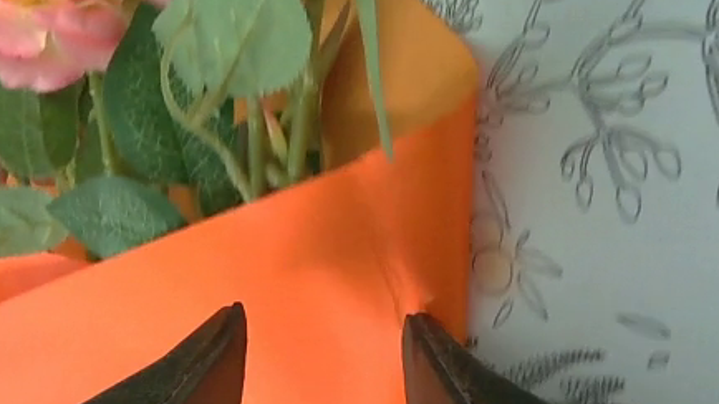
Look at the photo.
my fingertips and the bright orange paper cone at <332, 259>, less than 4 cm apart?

yes

